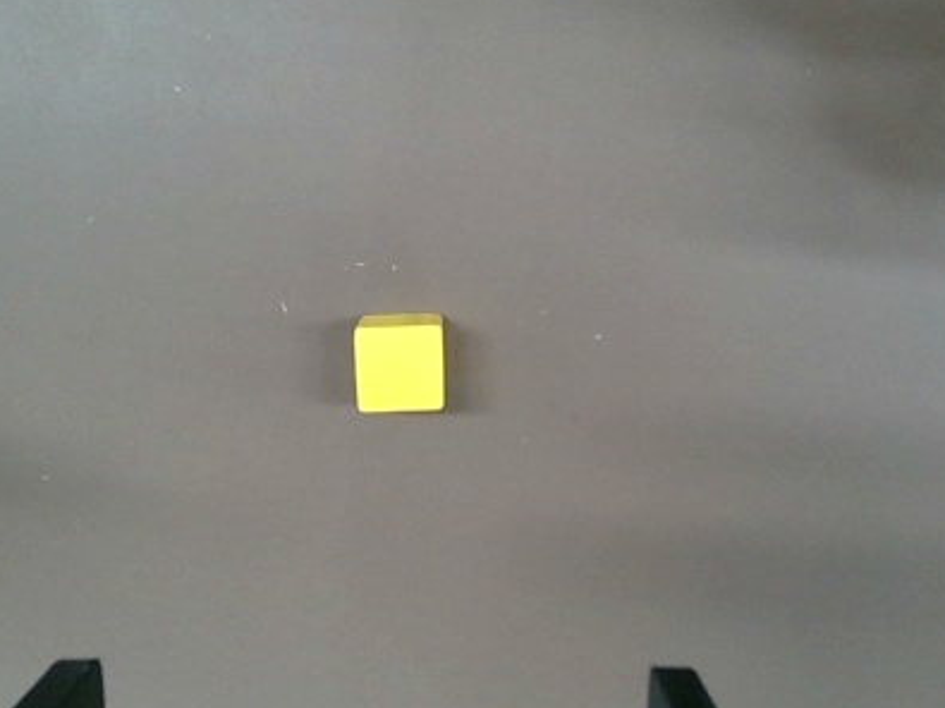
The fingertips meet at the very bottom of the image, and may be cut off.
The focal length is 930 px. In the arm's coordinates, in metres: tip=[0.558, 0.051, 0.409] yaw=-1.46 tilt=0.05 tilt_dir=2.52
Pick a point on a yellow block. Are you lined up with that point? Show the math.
Yellow block: pixel (400, 364)
Going straight down, the gripper lands at: (443, 360)
Gap right in the picture ≈ -0.024 m
Gap up in the picture ≈ -0.002 m
Picture right, in the arm's axes = (cos(yaw), sin(yaw)) = (cos(-1.46), sin(-1.46)) = (0.111, -0.994)
Picture up, in the arm's axes = (-sin(yaw), cos(yaw)) = (0.994, 0.111)
Move = gap right · picture right + gap up · picture up = -0.024 · (0.111, -0.994) + (-0.002) · (0.994, 0.111) = (-0.005, 0.024) m
Target = tip + move = (0.558, 0.051) + (-0.005, 0.024) = (0.553, 0.075) m
Length of the move = √((-0.005)² + 0.024²) = 0.025 m
Lined up (within 0.02 m)? 0.025 ≥ 0.02, so no
